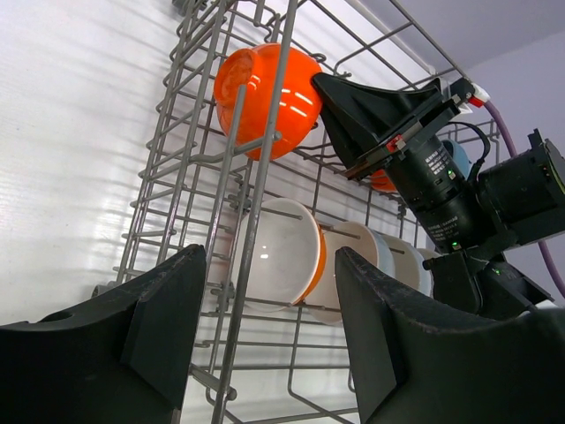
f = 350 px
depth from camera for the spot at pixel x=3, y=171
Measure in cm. Depth: 28.0 cm.
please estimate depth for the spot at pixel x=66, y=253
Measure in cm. It's roughly 30.2 cm from the lens.
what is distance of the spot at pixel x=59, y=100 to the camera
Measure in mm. I'd estimate 309 mm.
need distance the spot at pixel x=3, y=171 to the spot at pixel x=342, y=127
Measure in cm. Looks like 28.5 cm.
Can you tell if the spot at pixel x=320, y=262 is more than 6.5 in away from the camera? Yep.
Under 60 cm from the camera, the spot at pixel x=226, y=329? Yep.
